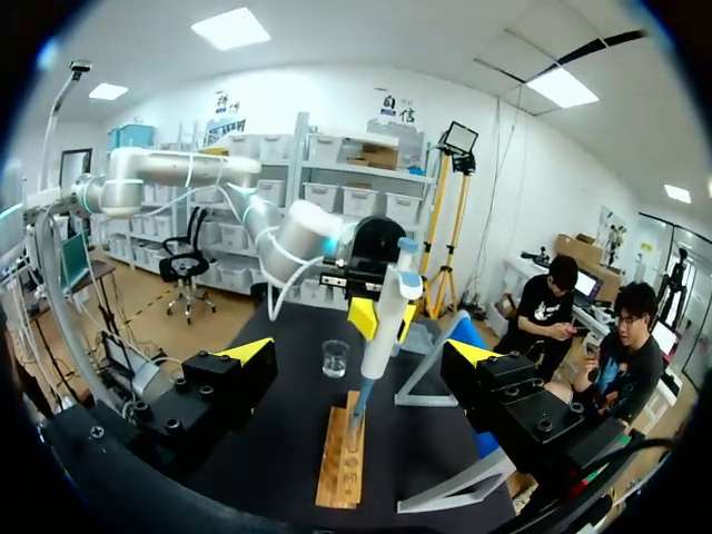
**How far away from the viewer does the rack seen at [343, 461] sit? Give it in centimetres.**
26.5

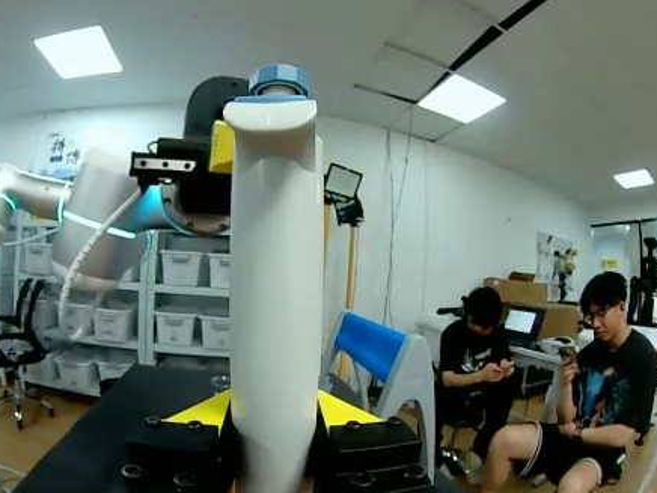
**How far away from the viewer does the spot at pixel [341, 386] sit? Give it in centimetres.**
89.6

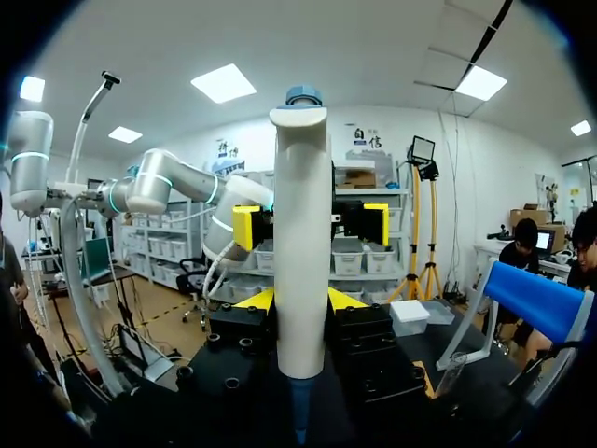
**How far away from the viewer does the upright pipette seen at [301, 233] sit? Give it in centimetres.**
7.9

